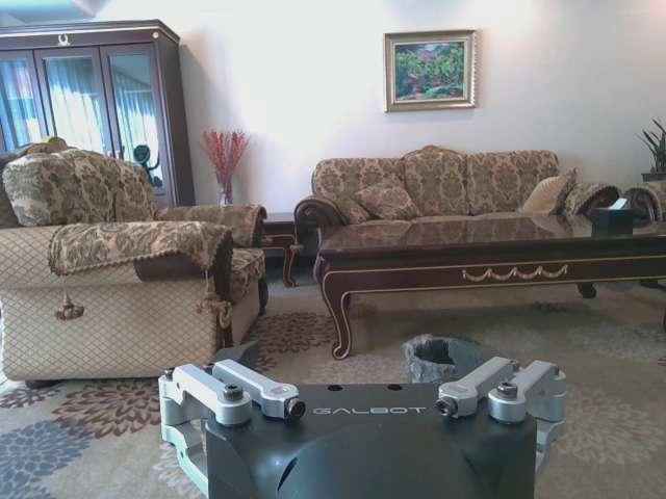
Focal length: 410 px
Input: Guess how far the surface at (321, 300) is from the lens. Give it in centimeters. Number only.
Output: 265.0
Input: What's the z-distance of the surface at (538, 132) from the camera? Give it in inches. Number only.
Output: 143.2
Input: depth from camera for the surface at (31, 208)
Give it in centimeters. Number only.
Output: 151.5
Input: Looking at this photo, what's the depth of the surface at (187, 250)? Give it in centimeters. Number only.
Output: 140.8
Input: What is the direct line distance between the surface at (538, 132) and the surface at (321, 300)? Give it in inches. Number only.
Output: 100.7
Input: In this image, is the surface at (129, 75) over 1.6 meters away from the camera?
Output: yes
